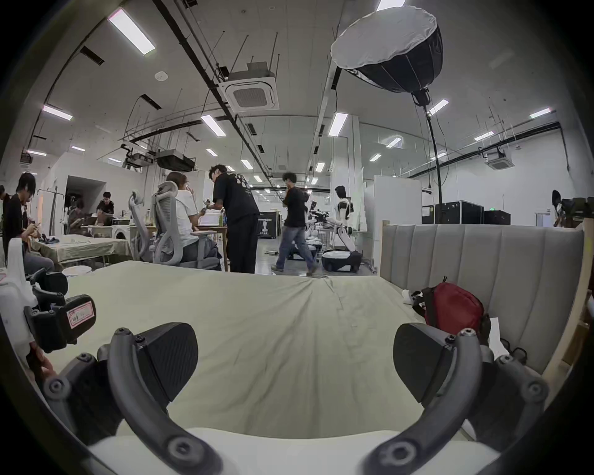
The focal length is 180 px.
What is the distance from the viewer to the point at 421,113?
13.437ft

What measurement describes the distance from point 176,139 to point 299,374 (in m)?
8.54

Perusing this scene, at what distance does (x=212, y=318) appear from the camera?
50.8 cm

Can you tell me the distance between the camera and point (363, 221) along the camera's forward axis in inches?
141.43

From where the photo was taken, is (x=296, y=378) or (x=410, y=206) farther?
(x=410, y=206)

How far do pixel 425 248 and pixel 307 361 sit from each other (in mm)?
678

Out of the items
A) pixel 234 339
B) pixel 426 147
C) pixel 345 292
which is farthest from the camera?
pixel 426 147

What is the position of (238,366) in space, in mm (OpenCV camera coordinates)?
(-133, 293, 316)

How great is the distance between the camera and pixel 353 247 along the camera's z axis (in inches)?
122.15

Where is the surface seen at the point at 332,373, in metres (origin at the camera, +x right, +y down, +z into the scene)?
(0.078, 0.303, 0.314)

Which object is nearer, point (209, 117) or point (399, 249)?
point (399, 249)

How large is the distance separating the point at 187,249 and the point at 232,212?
1.855ft

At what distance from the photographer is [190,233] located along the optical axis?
49.68 inches

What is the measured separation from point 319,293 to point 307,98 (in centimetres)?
595.3

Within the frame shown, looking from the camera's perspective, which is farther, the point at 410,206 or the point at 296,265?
the point at 296,265

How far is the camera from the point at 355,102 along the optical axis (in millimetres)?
4509

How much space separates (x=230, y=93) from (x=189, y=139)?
4.97 meters

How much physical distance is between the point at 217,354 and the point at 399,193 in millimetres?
3450

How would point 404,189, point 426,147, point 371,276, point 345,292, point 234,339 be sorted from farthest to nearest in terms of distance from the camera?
point 426,147 > point 404,189 > point 371,276 > point 345,292 > point 234,339

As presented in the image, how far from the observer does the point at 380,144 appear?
605.9cm

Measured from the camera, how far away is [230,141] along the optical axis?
244.73 inches

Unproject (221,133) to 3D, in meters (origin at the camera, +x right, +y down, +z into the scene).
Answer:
(-2.141, -2.978, 4.161)

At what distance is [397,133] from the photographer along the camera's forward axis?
230.25 inches
